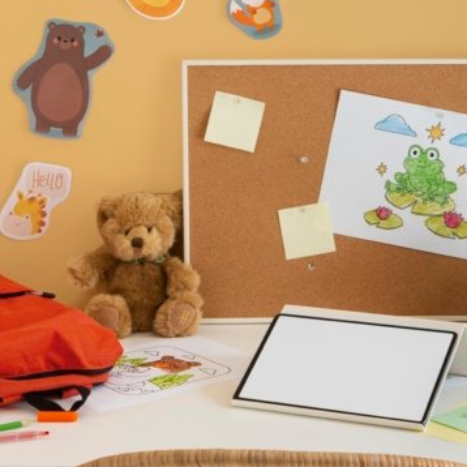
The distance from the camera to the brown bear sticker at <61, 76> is 2.376 m.
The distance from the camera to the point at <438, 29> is 2.378 m.
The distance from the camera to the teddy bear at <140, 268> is 2.341 m.
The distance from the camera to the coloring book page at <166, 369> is 2.152 m.
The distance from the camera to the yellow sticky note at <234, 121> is 2.359 m.
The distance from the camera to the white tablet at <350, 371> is 2.049 m.
